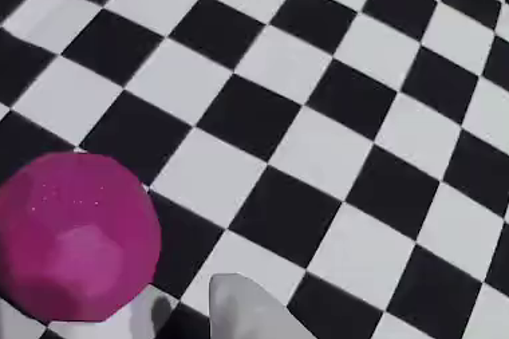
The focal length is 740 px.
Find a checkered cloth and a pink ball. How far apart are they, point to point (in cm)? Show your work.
Checkered cloth: at (311, 94), depth ≈ 18.3 cm
Pink ball: at (73, 236), depth ≈ 12.8 cm
Difference across the image ≈ 6.3 cm
Depth difference = 18.3 − 12.8 = 5.5 cm
Total distance = √(difference across the image² + depth difference²) = √(6.3² + 5.5²) = 8.4 cm
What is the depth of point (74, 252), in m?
0.128
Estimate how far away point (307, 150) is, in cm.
17.4
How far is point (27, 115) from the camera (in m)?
0.179
